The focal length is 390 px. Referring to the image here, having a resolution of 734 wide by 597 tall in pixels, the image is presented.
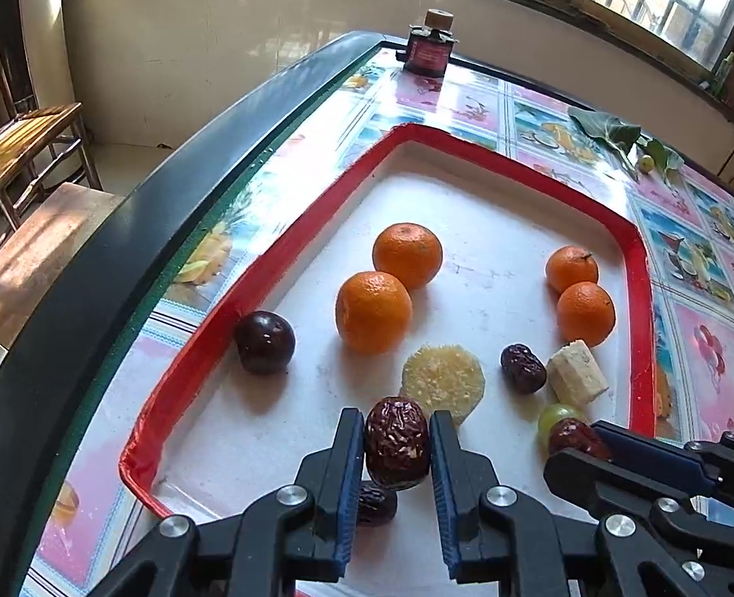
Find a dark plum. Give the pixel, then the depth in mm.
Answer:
(265, 341), 152 mm

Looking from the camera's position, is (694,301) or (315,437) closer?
(315,437)

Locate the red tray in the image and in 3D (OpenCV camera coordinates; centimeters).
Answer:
(642, 296), at (17.0, -0.3, 20.2)

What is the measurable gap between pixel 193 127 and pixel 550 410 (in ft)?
5.390

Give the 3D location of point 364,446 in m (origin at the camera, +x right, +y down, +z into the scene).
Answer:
(-0.001, 0.043, 0.110)

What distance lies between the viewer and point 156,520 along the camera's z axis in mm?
121

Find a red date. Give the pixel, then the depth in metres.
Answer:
(398,441), 0.106 metres

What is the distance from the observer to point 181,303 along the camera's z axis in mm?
186

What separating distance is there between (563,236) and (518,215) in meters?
0.036

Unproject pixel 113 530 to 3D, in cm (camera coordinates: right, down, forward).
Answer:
(-10.4, 9.0, 11.3)

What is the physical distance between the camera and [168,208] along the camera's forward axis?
218 millimetres

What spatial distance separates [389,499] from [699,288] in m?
0.324

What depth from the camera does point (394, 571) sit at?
0.121 meters

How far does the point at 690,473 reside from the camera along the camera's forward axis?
87 mm

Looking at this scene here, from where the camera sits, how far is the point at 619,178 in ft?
1.145

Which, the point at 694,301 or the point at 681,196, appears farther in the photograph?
the point at 681,196

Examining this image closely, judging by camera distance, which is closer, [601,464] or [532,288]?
[601,464]

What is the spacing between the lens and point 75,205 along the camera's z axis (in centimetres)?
58.4

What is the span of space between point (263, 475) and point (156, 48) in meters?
1.582

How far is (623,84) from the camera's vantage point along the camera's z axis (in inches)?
35.46
